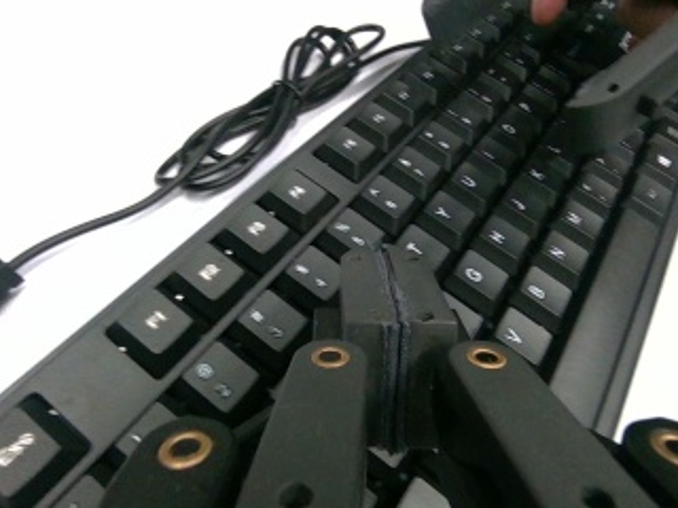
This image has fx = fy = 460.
[INFO] depth at point (359, 229): 141 mm
[INFO] distance camera to point (437, 47): 205 mm
[INFO] sensor-to-point (596, 106) distance: 119 mm
[INFO] nearer item, point (185, 208) vs point (473, 310): point (473, 310)
[INFO] point (632, 225) observed depth: 166 mm
[INFO] point (359, 229) distance from point (596, 106): 72 mm
[INFO] camera-to-point (630, 168) distance: 188 mm
[INFO] dist point (437, 47) to point (473, 310): 129 mm
